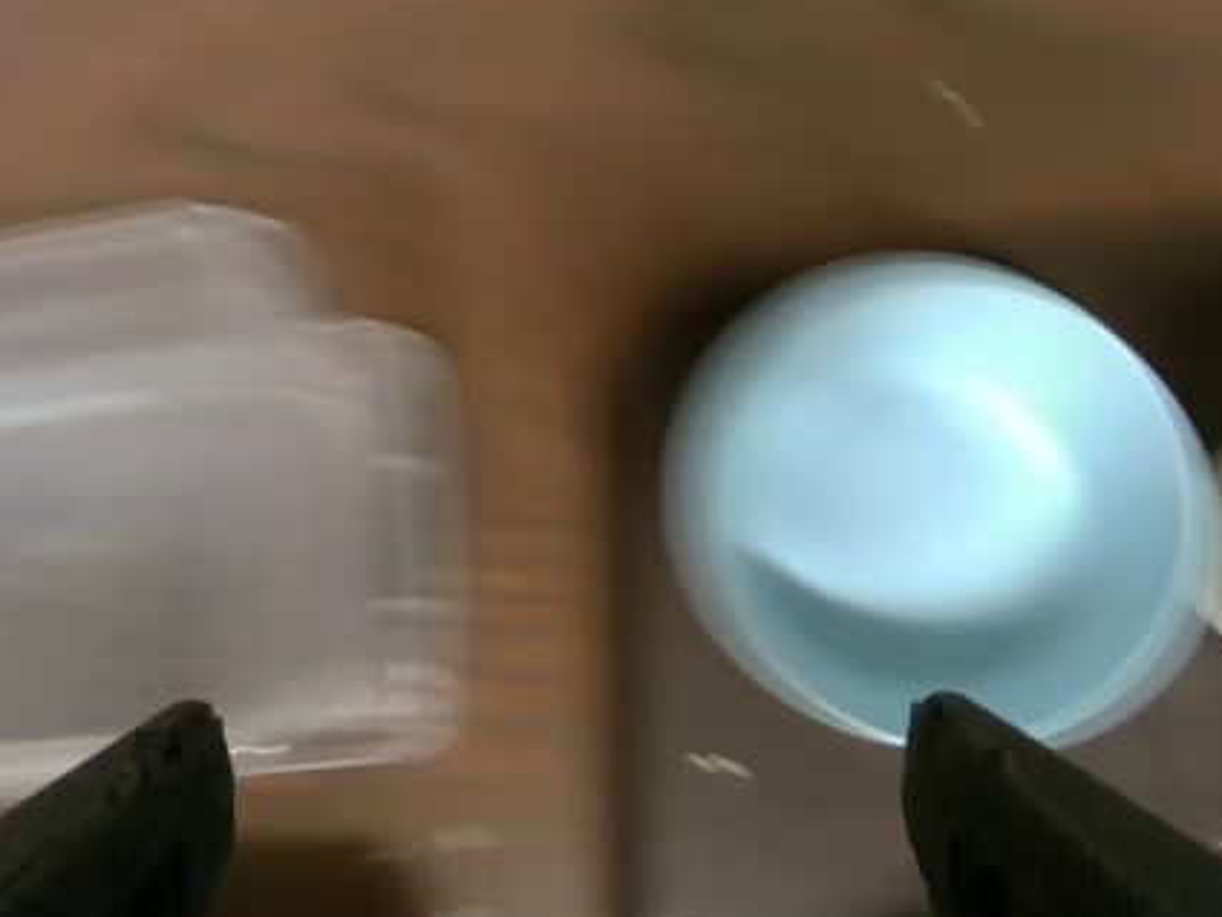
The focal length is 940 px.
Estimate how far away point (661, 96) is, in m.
0.35
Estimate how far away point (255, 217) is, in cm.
37.2
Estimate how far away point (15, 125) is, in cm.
41.3
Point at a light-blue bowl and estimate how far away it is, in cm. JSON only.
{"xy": [943, 497], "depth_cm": 28.1}
